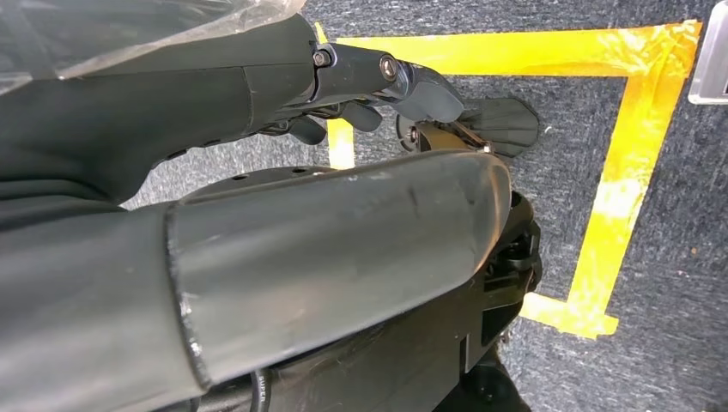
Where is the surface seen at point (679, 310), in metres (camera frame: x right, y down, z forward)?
(0.530, 0.181, 0.617)

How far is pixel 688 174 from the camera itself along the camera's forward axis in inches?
20.94

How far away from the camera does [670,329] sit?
2.092 feet

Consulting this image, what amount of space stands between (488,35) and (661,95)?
0.253 metres

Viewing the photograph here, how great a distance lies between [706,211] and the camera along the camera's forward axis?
54.2 centimetres

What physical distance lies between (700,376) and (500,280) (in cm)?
71.1

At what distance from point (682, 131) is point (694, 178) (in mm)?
73

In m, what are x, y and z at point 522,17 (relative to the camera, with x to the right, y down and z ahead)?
(0.232, -0.273, 0.541)

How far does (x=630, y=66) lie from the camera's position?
50.9cm

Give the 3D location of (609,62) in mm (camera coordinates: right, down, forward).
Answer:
(346, -199, 517)

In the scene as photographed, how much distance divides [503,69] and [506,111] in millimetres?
64

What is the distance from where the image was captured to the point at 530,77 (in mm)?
566

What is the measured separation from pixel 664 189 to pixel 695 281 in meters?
0.171

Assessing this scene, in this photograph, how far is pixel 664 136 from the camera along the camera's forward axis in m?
0.525

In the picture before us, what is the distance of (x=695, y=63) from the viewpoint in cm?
48.0

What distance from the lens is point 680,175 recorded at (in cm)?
53.6

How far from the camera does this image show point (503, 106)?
0.595 m

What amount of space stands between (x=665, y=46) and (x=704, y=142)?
0.145m
